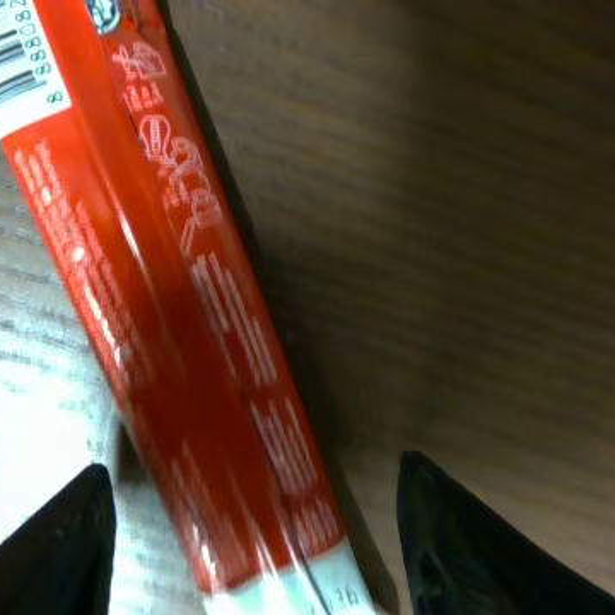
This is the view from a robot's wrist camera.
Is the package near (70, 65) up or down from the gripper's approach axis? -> up
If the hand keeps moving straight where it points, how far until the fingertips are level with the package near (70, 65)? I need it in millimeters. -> 15
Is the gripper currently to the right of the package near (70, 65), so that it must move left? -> yes
